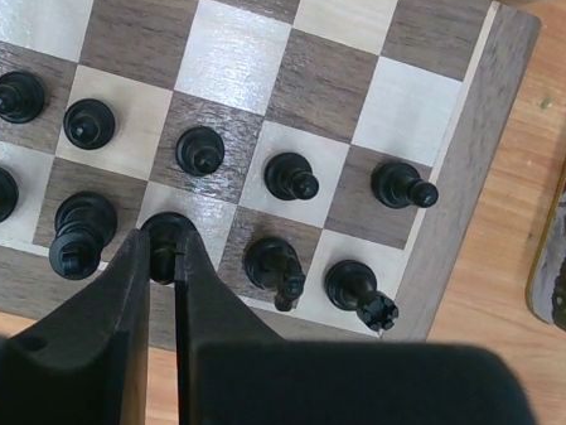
From the camera, how far is pixel x=288, y=179? (in centimeters) Tell me briefly.
Roughly 17.0cm.
From the camera, how far is pixel x=310, y=266? (in centimeters) Tell me briefly.
Roughly 19.2cm.
From the camera, how far is pixel x=541, y=420? (in centimeters) Tell me briefly.
Roughly 26.3cm.
